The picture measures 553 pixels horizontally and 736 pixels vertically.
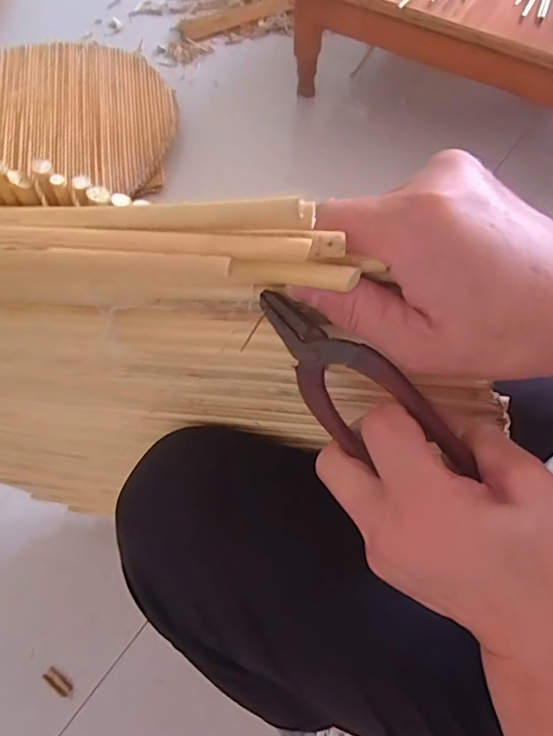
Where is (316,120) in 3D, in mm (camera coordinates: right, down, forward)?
(89, -536, 1105)

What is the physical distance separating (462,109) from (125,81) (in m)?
0.705

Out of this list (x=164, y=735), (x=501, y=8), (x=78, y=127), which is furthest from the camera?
(x=78, y=127)

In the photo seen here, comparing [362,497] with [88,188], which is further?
[362,497]

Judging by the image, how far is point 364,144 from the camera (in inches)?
44.21

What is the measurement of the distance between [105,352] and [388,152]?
1.030 metres

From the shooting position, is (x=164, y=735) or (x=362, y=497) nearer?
(x=362, y=497)

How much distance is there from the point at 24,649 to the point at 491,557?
636 mm

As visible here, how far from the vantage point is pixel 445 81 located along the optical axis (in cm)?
104.4

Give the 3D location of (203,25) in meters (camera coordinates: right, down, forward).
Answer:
(-0.164, -0.772, 1.163)

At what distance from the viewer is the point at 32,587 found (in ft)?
2.091

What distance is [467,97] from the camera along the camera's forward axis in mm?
1045

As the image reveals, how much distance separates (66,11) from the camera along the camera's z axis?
1.587 m

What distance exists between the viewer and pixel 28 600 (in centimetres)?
63.1

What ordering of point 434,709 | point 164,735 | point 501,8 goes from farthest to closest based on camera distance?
1. point 501,8
2. point 164,735
3. point 434,709

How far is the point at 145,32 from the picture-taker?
119.0cm

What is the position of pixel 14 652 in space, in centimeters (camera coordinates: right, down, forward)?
(-31.6, 34.4, 60.1)

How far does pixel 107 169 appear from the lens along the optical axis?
94.5 centimetres

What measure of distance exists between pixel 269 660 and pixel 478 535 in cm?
16.9

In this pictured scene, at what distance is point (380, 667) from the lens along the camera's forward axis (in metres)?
0.287

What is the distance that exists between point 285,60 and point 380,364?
118.0 cm

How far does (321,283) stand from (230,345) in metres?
0.078

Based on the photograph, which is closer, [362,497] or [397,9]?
[362,497]
